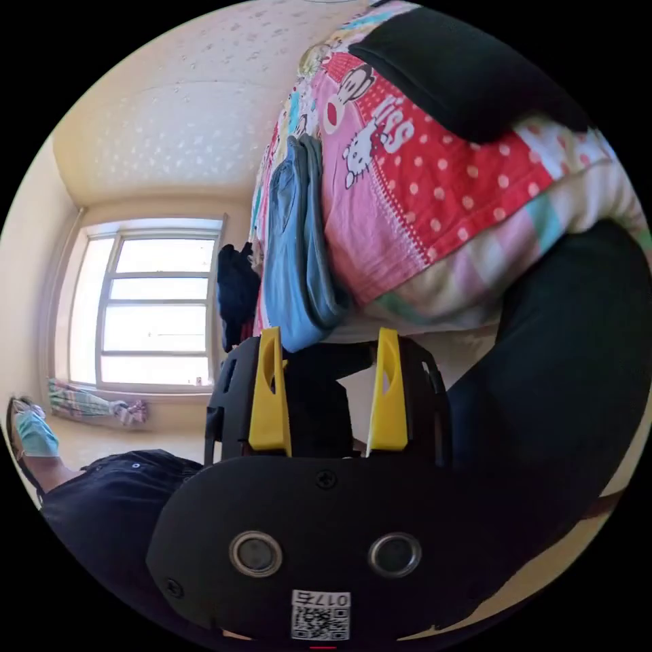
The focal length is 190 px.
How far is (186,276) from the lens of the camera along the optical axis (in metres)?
1.389

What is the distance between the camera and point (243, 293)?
23.67 inches

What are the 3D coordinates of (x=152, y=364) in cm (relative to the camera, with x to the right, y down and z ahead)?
(-138.2, 24.4, 118.0)

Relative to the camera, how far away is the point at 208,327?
139.2 centimetres

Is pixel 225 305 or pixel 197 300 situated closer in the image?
pixel 225 305

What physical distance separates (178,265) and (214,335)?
76.7cm

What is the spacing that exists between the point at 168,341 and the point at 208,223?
1094 mm

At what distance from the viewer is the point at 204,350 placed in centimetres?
140.3

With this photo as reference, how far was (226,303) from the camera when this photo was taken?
23.98 inches

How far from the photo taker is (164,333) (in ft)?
4.170

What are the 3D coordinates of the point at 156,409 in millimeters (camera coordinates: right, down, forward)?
(-1216, 549, 1023)

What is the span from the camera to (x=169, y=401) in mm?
1086

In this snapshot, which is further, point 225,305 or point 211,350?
point 211,350

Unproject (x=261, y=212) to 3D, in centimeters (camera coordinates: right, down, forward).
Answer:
(-26.0, -52.0, 69.5)

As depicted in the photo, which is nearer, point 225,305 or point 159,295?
point 225,305

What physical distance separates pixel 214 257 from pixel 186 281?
0.336 meters

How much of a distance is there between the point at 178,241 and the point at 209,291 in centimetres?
65.1

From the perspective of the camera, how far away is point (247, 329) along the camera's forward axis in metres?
0.693

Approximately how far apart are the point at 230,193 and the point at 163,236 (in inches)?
29.72

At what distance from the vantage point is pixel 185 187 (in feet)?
3.615

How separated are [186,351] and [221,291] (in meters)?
1.092
